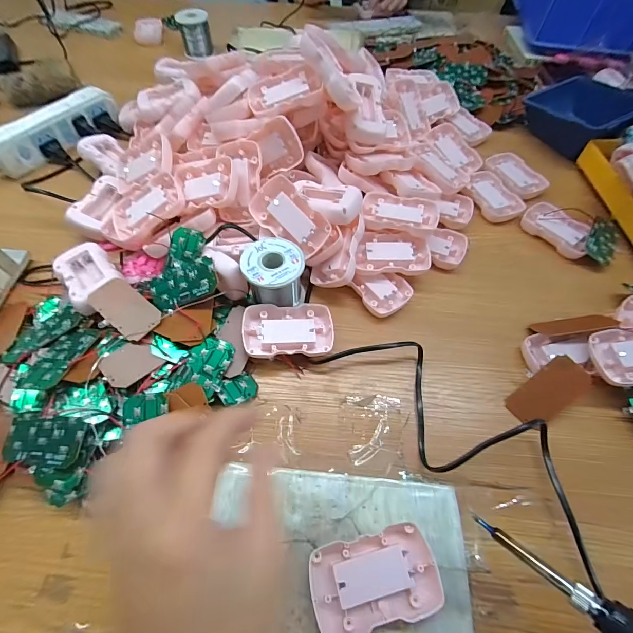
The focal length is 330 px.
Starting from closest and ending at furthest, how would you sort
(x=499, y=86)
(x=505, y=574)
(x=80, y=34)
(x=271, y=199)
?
(x=505, y=574)
(x=271, y=199)
(x=499, y=86)
(x=80, y=34)

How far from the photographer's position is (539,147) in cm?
54.7

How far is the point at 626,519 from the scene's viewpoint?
274 mm

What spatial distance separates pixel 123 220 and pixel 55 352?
169 mm

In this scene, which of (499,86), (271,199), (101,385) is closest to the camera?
(101,385)

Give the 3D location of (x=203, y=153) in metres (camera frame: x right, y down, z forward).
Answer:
(-0.138, -0.199, 0.404)

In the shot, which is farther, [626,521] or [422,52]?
[422,52]

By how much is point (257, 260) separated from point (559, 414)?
320mm

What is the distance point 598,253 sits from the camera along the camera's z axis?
397mm

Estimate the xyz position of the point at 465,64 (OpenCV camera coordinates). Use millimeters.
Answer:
(260, -440, 576)

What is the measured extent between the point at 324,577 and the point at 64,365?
0.278 metres

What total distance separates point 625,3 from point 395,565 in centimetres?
92.1

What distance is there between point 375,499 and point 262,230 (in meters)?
0.284

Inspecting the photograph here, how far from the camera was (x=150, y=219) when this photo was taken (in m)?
0.371

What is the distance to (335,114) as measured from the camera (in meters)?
0.447

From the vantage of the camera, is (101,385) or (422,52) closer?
(101,385)

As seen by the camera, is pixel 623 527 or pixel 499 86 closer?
pixel 623 527

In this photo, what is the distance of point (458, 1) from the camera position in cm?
151.7

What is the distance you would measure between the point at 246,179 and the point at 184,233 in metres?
0.100

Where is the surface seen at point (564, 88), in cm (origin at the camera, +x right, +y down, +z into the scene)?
(41.8, -38.5, 55.6)

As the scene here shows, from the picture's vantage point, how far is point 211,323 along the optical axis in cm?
32.3

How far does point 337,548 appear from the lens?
0.249 metres

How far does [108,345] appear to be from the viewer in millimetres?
310
